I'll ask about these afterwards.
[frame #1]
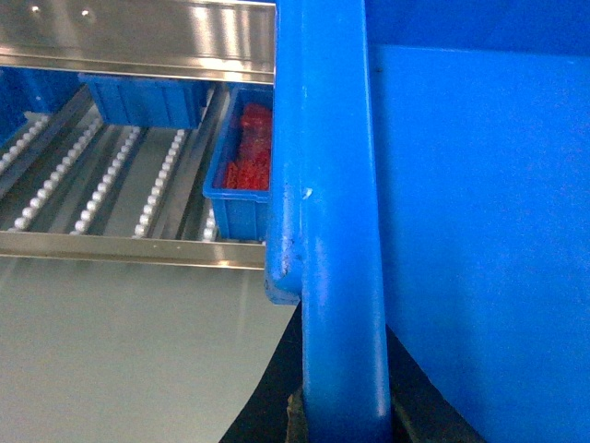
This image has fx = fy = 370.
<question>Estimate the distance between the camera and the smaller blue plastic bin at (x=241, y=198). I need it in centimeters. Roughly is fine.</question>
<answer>81</answer>
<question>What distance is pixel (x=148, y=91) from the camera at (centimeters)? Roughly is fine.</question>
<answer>109</answer>
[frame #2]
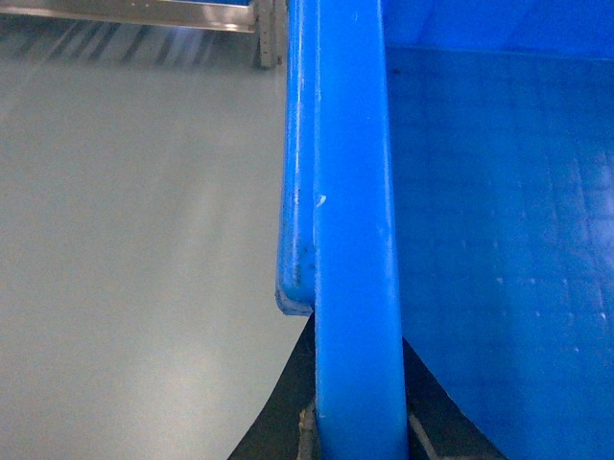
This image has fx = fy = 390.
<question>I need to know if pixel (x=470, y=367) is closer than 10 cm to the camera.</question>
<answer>no</answer>
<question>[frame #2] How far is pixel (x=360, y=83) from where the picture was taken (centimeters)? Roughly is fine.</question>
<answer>8</answer>
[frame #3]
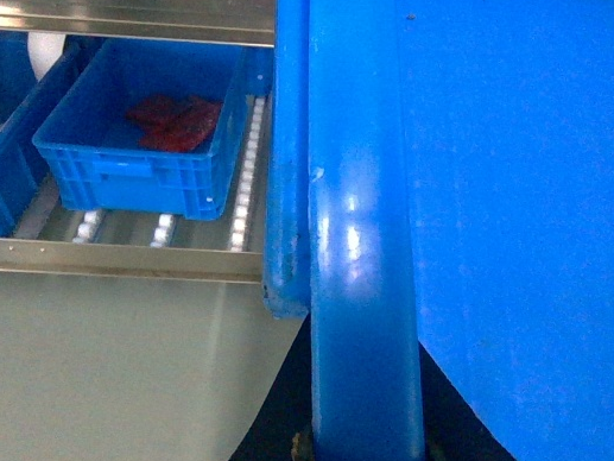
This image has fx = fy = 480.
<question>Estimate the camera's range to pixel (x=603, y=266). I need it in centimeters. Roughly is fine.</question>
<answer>23</answer>
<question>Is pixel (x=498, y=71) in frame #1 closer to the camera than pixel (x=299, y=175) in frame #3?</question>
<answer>no</answer>
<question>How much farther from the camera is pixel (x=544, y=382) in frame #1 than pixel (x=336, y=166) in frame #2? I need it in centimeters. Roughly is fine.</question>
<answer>14</answer>
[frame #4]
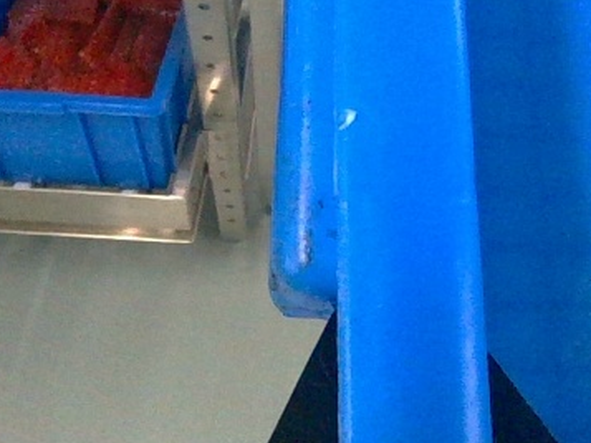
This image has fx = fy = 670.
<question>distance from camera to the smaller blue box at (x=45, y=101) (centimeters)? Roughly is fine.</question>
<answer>82</answer>
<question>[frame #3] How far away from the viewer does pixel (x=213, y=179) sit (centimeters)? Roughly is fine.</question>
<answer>86</answer>
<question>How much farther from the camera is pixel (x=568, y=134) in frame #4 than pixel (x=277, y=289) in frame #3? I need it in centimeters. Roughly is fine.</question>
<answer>16</answer>
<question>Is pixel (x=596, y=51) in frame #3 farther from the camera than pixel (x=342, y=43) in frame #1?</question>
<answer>yes</answer>
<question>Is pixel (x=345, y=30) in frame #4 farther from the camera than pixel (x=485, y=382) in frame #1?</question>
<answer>no</answer>
